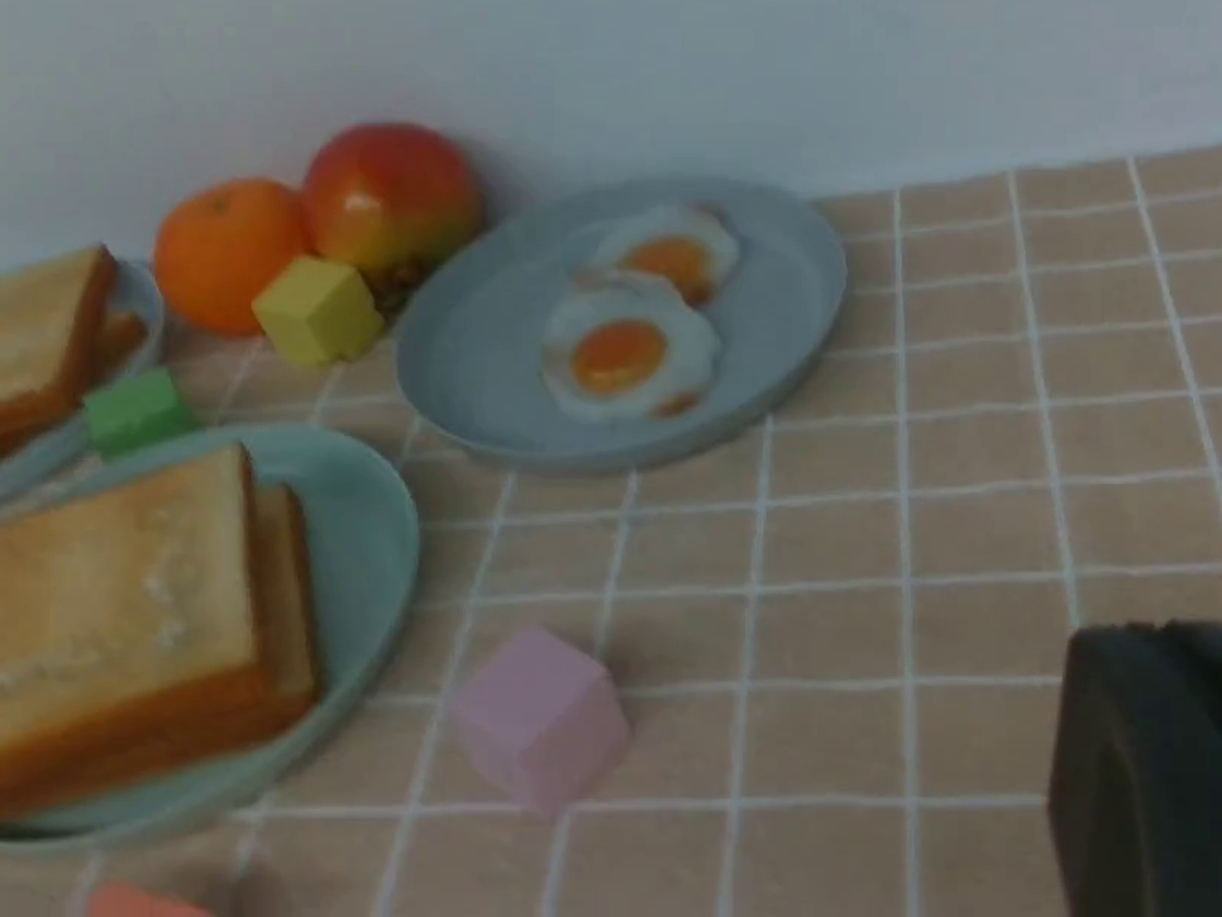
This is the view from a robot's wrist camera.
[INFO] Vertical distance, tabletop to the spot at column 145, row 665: 5.4 cm
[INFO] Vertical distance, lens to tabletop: 32.3 cm
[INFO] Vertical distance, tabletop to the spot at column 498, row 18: 10.2 cm
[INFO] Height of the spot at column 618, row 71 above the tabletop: 6.9 cm
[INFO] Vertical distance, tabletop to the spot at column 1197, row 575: 0.0 cm
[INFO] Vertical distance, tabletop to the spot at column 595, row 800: 0.0 cm
